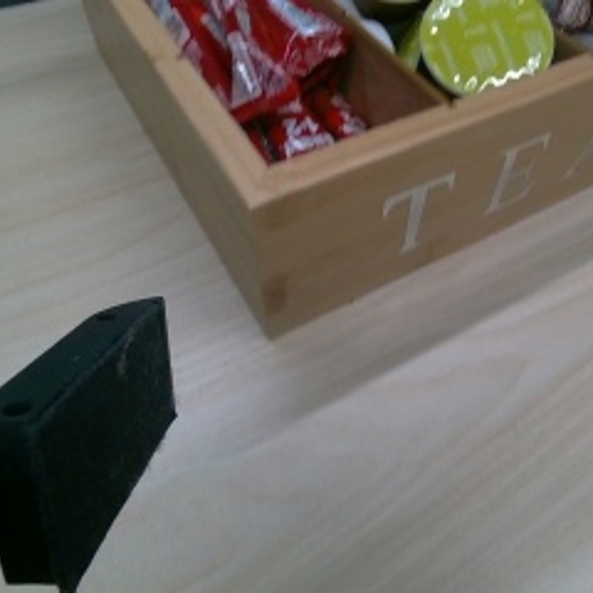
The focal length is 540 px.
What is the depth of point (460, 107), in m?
0.179
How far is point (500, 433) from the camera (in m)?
0.195
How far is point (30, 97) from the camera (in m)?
0.292
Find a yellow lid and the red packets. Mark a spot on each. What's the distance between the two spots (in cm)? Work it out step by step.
Yellow lid: pixel (485, 40), depth ≈ 20.9 cm
Red packets: pixel (263, 55), depth ≈ 18.2 cm
Offset in the image plane ≈ 8.4 cm
Depth offset = 20.9 − 18.2 = 2.7 cm
Straight-line distance = √(offset in the image plane² + depth offset²) = √(8.4² + 2.7²) = 8.8 cm
